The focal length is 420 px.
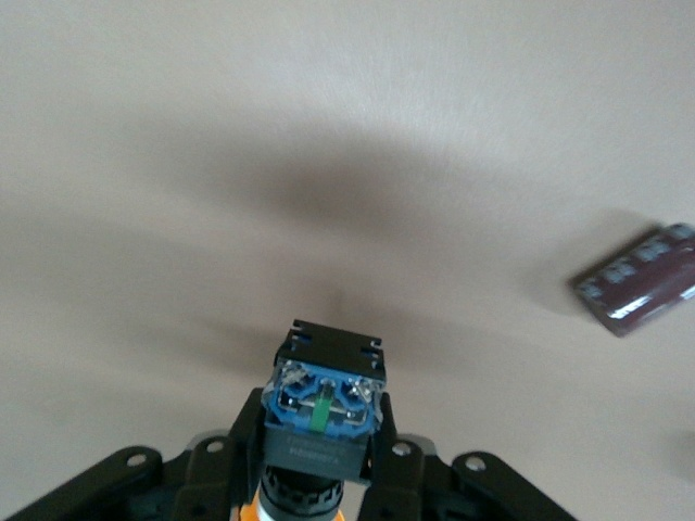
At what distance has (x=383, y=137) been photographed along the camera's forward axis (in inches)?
7.52

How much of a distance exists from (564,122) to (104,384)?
0.894 ft

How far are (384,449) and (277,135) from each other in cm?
14.1

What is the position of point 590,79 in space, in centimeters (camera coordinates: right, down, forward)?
(10.4, -7.9, 18.1)

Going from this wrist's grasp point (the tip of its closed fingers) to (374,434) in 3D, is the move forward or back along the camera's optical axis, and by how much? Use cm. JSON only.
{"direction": "back", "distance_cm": 3.6}

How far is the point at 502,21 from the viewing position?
0.577 feet

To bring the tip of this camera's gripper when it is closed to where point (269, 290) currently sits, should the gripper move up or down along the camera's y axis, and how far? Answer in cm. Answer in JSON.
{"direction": "up", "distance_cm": 4.5}

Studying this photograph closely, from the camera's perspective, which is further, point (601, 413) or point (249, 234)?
point (601, 413)

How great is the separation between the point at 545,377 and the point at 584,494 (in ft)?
0.279

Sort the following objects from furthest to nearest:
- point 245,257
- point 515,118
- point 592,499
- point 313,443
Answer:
point 592,499
point 245,257
point 515,118
point 313,443

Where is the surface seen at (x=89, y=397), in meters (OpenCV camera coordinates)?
(-0.148, 0.077, 0.237)

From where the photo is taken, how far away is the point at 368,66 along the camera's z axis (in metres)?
0.183

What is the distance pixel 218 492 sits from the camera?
0.093 m

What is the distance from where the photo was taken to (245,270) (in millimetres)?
212

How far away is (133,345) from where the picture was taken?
0.742 feet

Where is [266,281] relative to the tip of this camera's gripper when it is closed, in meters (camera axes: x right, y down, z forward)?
(-0.032, -0.050, 0.049)

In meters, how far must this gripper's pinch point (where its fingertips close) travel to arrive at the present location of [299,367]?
0.044

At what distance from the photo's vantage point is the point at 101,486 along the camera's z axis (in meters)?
0.099

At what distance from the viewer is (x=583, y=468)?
0.239 metres

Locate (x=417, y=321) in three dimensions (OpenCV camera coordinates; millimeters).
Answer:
(35, 31, 217)

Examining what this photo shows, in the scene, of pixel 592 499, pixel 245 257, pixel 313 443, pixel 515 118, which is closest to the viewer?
pixel 313 443

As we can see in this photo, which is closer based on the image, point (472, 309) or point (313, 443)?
point (313, 443)

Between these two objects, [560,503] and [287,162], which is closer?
[287,162]

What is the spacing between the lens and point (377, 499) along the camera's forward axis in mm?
90

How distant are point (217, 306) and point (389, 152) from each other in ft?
0.382

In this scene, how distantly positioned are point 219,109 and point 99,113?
2.23 inches

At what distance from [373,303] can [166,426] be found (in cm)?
14.1
